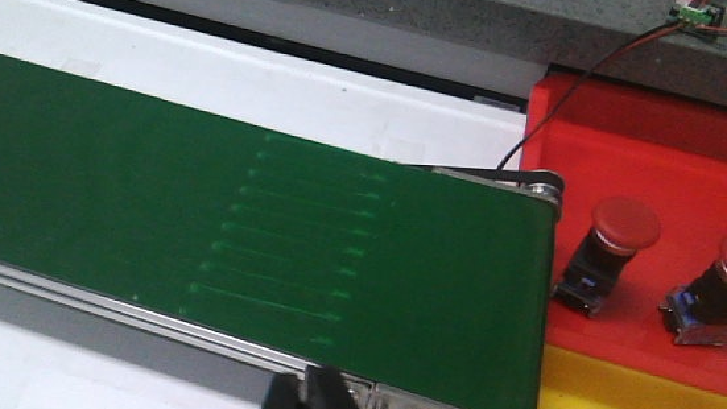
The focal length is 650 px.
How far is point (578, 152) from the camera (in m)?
0.516
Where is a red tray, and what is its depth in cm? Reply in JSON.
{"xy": [649, 147], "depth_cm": 52.3}
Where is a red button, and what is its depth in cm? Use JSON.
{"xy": [626, 223], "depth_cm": 37.4}
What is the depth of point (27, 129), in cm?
40.1
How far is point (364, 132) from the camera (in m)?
0.518
